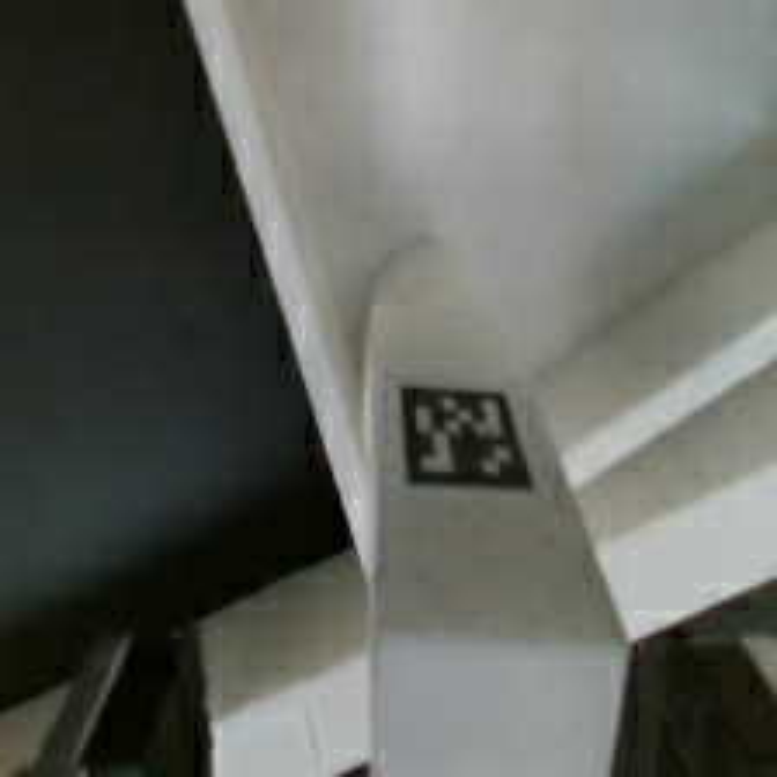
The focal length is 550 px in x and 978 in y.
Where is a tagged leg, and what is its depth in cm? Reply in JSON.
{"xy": [463, 445], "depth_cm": 8.9}
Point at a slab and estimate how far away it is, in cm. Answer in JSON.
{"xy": [522, 175], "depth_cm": 14.3}
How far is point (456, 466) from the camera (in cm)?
8.5
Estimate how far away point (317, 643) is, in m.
0.154
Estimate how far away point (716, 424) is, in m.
0.148
